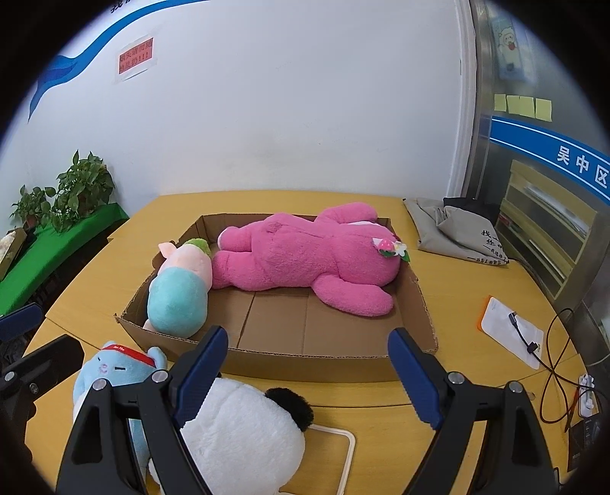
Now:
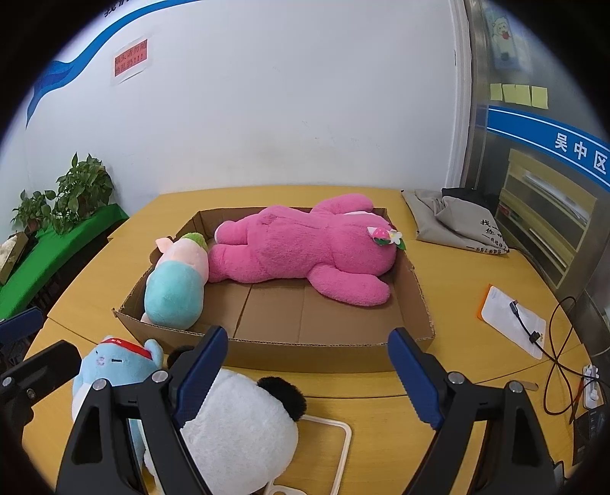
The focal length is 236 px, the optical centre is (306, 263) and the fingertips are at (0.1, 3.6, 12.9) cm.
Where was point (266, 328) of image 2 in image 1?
[270, 336]
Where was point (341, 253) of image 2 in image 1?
[345, 263]
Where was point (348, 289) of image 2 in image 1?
[351, 299]
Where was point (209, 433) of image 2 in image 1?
[220, 446]
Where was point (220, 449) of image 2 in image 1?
[230, 461]
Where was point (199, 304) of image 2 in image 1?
[203, 311]
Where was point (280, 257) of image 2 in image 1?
[284, 265]
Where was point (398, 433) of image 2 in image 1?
[401, 442]
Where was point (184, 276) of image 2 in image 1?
[188, 283]
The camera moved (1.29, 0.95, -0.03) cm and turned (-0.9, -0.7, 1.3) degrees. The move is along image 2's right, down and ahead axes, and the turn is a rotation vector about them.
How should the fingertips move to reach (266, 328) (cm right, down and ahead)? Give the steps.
Same point in image 1: (270, 336)
Lens distortion: small
Without the rotation = (270, 336) rotated by (0.9, 0.7, -1.3) degrees = (275, 333)
Parallax in x = 275 - 266 = 9 px, too small to triangulate
Depth by eye ≈ 35.1 cm
Right of the camera ≈ -6.1 cm
Down from the camera ≈ 10.0 cm
From the fingertips = (right, down, depth) - fingertips = (-6.1, 10.0, 35.1) - (0.1, 3.6, 12.9) = (-6.2, 6.4, 22.2) cm
Between the fingers? no
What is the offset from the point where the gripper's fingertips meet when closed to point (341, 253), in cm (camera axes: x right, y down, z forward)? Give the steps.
Same point in image 1: (345, 263)
Lens distortion: small
Without the rotation = (345, 263) rotated by (0.9, 0.7, -1.3) degrees = (348, 258)
Parallax in x = 348 - 341 = 7 px, too small to triangulate
Depth by eye ≈ 38.5 cm
Right of the camera = (x - centre x) × depth / focal length = (341 - 306) × 38.5 / 236 = 5.7 cm
Down from the camera = (y - centre y) × depth / focal length = (253 - 263) × 38.5 / 236 = -1.6 cm
From the fingertips = (right, down, depth) - fingertips = (5.7, -1.6, 38.5) - (0.1, 3.6, 12.9) = (5.6, -5.2, 25.6) cm
Between the fingers? no
